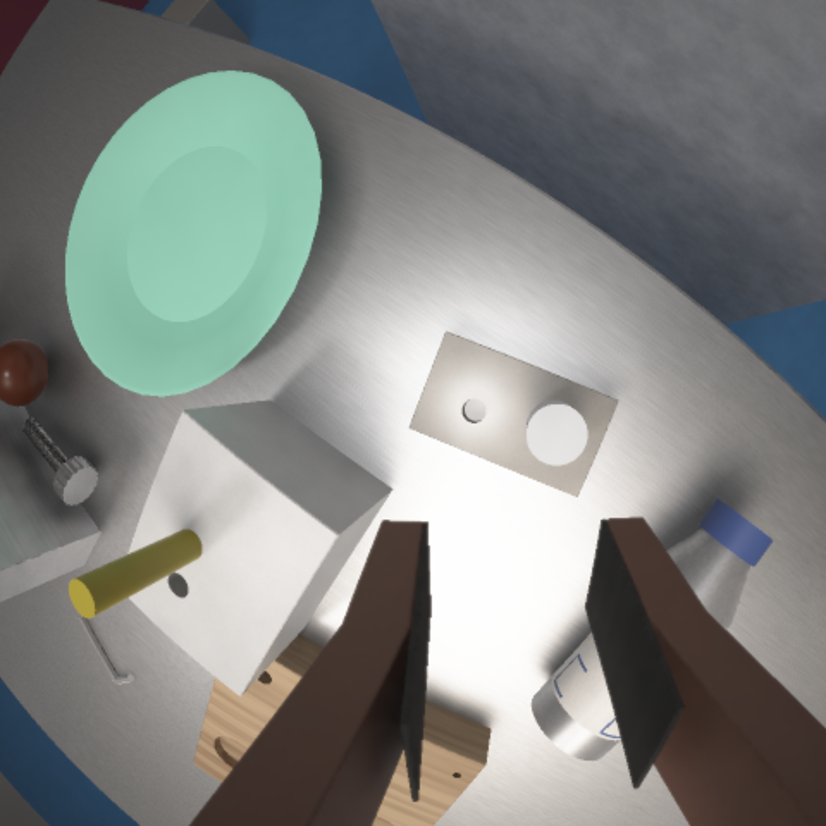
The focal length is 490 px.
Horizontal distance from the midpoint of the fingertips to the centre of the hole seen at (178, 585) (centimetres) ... 13
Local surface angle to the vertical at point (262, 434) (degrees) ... 0
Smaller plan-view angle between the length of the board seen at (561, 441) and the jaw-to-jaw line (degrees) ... 21
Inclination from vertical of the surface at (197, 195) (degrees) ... 90
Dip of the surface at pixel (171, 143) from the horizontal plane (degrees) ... 26
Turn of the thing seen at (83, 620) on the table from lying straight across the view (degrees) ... 63
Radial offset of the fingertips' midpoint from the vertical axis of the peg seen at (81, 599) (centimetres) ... 12
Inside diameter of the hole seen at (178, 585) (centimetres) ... 1
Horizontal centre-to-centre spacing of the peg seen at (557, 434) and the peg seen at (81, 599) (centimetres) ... 14
